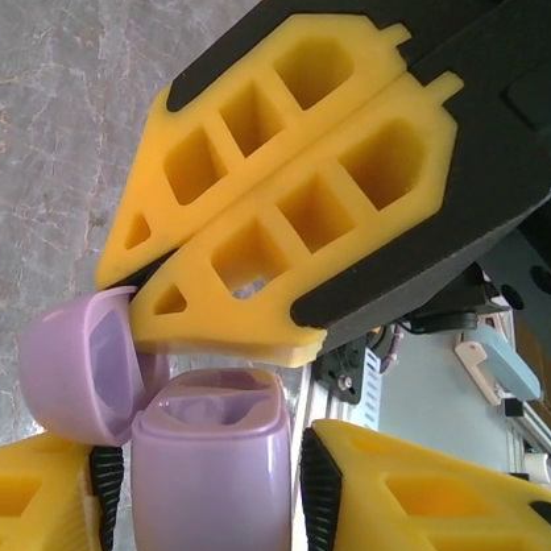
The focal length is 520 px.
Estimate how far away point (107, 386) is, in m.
0.072
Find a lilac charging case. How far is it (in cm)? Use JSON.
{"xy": [212, 487], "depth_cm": 5.9}
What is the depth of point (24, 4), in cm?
32.9
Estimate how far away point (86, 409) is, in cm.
6.6
